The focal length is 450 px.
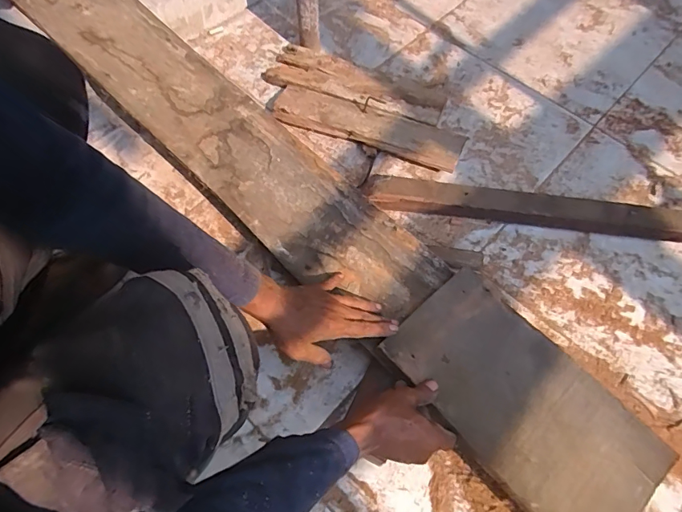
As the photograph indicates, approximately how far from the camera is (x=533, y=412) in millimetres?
546

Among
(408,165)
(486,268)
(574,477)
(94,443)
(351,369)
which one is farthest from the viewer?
(408,165)

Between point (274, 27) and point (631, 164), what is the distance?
0.767 metres

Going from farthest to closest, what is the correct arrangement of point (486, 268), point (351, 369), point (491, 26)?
point (491, 26)
point (486, 268)
point (351, 369)

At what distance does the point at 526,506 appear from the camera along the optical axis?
1.644 feet

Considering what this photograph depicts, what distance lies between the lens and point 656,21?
0.969m

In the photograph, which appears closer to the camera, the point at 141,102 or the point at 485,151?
the point at 141,102

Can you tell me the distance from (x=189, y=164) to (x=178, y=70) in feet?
0.647

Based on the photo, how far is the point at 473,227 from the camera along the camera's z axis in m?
0.749

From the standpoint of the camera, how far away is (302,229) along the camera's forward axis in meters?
0.654

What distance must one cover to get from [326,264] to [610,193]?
1.708ft

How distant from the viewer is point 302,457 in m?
0.403

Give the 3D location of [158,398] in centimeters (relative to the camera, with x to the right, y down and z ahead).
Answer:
(-11.0, 8.5, 27.0)

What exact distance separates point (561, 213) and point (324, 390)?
0.459m

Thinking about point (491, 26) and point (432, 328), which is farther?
point (491, 26)

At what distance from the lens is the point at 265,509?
36.3 centimetres

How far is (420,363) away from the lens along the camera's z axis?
55.4cm

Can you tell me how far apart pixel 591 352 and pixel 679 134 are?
0.491 m

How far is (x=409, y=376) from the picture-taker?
546 millimetres

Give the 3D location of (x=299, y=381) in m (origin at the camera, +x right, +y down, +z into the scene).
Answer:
(-0.058, 0.177, 0.633)

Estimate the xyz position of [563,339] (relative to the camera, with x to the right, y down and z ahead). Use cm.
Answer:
(33.1, 12.5, 66.8)

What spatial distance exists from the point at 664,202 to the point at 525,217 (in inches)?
10.03

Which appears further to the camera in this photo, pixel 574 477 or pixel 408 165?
pixel 408 165
